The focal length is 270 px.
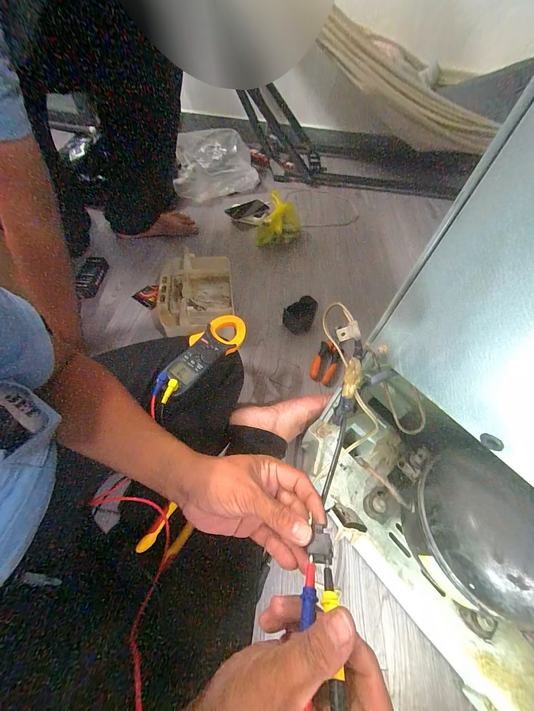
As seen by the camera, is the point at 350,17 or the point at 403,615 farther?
the point at 350,17

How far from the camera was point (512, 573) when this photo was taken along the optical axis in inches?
9.44

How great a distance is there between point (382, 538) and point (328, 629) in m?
0.273

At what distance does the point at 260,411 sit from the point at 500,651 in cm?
42.6

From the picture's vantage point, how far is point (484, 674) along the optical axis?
0.332 metres

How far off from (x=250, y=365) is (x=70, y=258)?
604 mm

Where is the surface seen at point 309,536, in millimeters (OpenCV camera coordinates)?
(36, 153, 229)

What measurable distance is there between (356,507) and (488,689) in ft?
0.784

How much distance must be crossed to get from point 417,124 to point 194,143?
33.47 inches

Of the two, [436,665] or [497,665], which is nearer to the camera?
[497,665]

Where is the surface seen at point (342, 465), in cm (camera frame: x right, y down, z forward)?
(12.3, 18.0, 44.2)

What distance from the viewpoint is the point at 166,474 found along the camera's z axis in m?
0.269

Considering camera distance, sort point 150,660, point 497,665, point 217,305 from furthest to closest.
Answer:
point 217,305 > point 497,665 > point 150,660

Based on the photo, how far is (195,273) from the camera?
0.705 metres

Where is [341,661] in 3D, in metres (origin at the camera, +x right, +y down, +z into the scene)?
(0.045, 0.186, 0.164)

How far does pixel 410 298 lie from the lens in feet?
0.770

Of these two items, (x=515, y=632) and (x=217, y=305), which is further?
(x=217, y=305)

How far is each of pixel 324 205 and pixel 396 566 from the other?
1125 millimetres

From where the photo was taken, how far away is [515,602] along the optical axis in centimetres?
23.9

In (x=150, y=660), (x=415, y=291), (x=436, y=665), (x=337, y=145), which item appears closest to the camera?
(x=415, y=291)

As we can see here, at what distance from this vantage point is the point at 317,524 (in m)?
0.241

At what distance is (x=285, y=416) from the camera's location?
49.8 cm

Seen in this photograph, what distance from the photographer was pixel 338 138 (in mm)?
1233
